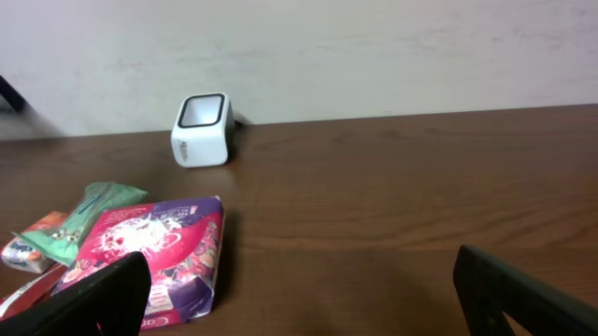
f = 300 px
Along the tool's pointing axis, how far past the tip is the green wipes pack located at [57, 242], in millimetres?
163 mm.
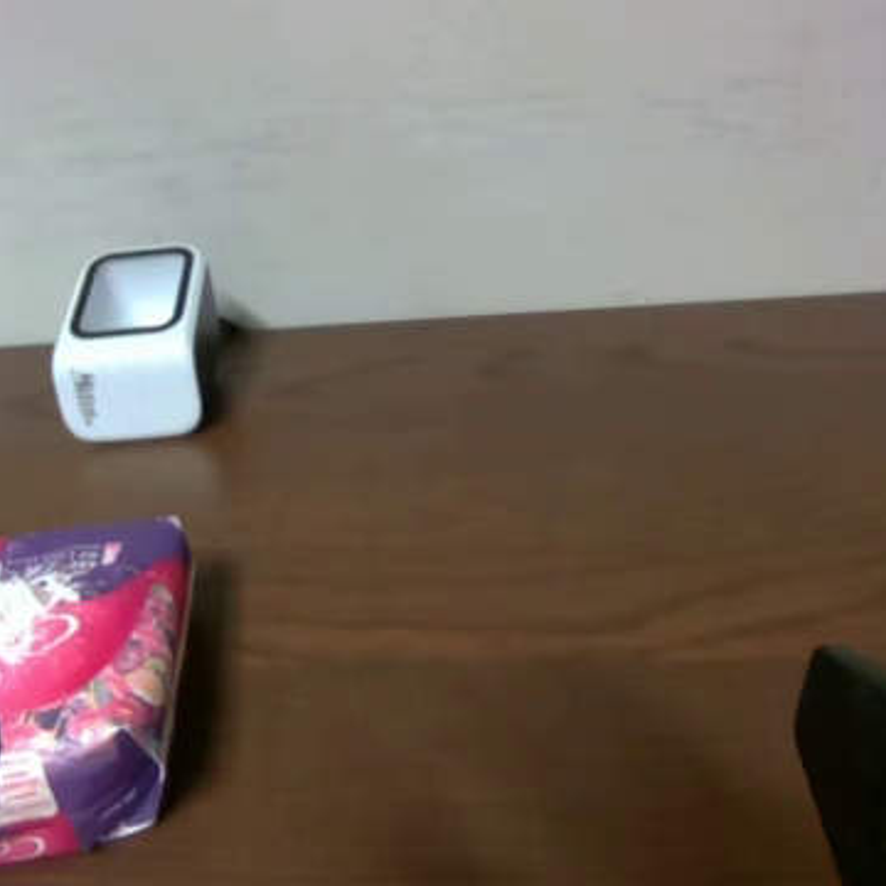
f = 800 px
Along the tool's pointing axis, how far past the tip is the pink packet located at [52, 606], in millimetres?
154 mm.
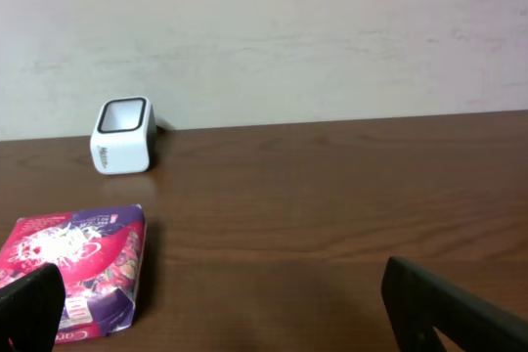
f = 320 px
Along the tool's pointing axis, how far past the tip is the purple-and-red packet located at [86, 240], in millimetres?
155 mm.
